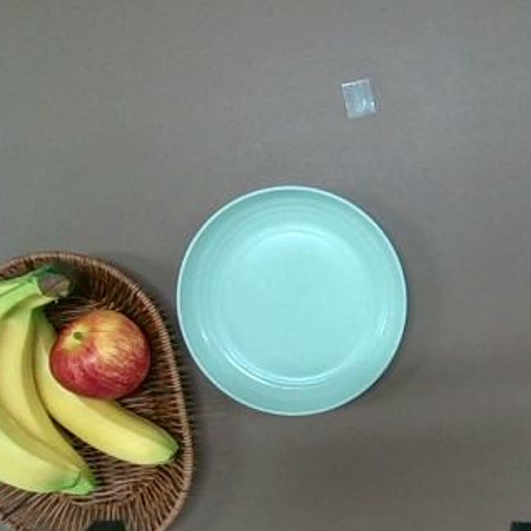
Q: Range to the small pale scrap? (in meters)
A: 0.553
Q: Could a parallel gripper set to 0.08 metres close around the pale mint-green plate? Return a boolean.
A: False
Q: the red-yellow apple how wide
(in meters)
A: 0.073
